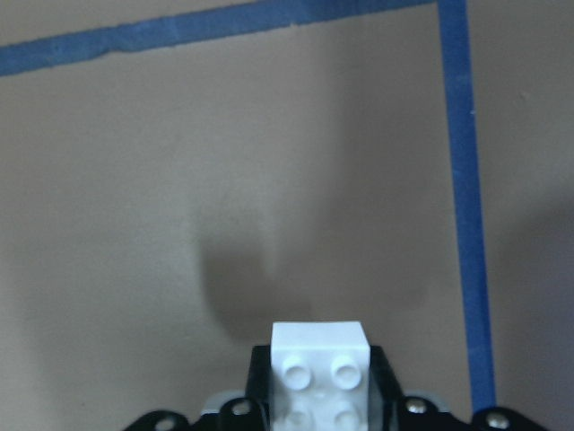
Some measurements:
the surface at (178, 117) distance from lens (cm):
15.5
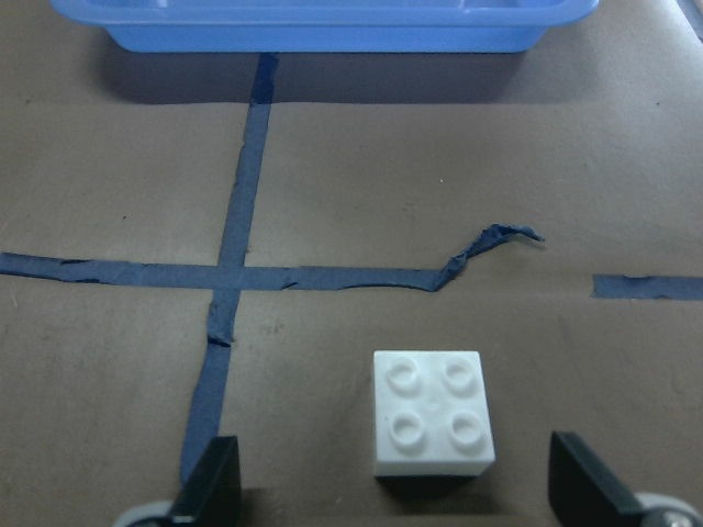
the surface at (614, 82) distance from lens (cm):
25.7
